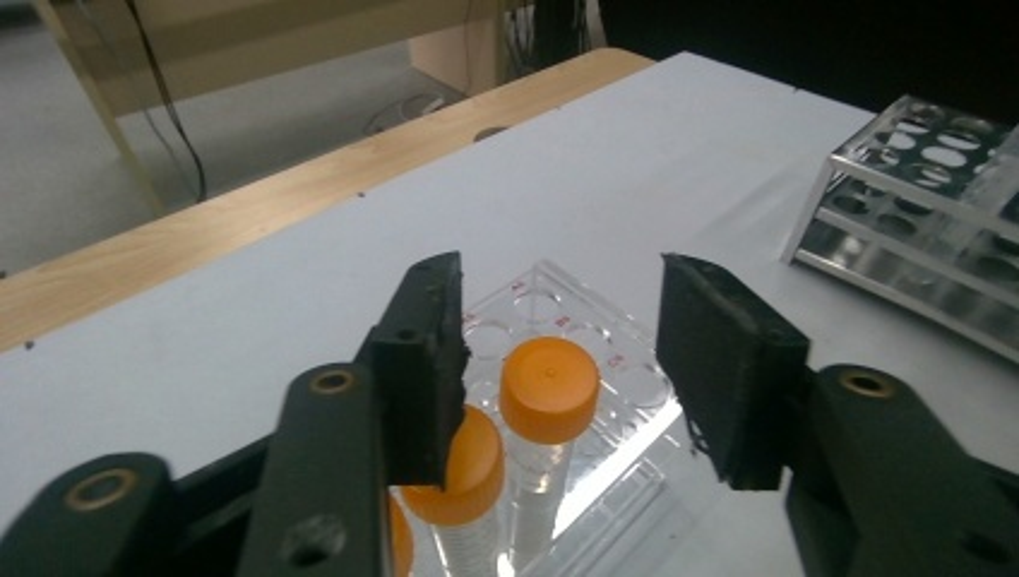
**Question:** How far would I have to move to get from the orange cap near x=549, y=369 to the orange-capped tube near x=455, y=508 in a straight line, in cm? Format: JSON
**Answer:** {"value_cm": 3.5}

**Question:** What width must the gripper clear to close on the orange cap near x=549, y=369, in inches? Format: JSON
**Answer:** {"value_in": 0.8}

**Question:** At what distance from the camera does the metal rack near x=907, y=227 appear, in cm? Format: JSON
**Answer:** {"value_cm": 26.5}

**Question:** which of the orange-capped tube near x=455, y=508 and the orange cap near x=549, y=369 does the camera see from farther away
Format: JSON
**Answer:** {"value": "orange cap"}

